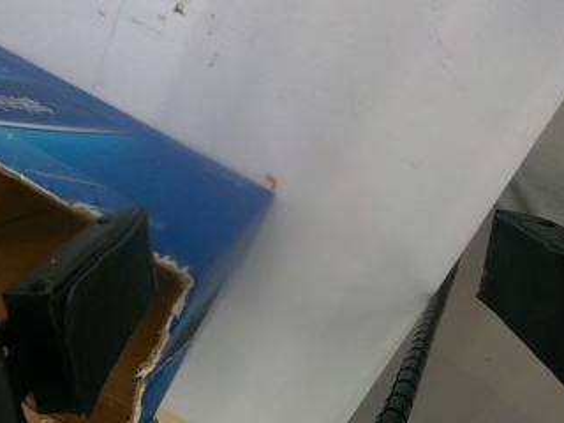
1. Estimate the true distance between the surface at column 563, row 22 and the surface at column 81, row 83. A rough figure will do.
0.33 m
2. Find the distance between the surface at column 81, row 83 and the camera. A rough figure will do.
0.28 m
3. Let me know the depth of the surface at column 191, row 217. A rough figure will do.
0.17 m
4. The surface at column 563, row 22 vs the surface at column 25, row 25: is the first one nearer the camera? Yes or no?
yes
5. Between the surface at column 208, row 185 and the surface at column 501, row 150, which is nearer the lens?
the surface at column 208, row 185
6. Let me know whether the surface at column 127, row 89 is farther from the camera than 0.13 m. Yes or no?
yes
